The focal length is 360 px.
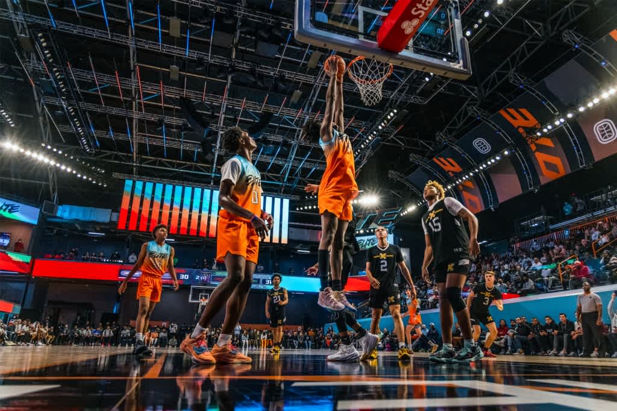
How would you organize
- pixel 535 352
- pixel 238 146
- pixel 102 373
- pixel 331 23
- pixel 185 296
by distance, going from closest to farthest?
pixel 102 373
pixel 238 146
pixel 331 23
pixel 535 352
pixel 185 296

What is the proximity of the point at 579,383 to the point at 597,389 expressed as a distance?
37cm

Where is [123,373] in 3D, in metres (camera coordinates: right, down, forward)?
(-1.10, 1.00, 2.13)

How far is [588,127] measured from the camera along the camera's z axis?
1129 cm

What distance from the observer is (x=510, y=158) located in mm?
13891

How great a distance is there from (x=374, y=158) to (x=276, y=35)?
960cm

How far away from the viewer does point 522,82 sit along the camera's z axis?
1164cm

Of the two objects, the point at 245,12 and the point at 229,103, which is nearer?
the point at 245,12

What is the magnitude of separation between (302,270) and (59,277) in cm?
1433

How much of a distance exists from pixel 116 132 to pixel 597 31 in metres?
19.2

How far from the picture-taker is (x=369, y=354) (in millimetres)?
3848

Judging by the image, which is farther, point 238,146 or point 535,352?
point 535,352

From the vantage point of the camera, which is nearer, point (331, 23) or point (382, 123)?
point (331, 23)

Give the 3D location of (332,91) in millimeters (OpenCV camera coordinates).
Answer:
(231, -1100, 3486)

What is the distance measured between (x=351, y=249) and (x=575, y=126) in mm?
11032

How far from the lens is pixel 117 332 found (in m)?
18.0

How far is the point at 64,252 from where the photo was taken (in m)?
22.3

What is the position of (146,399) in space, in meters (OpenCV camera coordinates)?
(-0.56, 0.67, 1.25)

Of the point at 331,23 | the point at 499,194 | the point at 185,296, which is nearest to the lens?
the point at 331,23

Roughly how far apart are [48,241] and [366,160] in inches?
802

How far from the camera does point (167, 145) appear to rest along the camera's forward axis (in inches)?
682

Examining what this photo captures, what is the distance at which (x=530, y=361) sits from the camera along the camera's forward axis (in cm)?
528

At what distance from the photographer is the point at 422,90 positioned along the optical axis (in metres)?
13.3
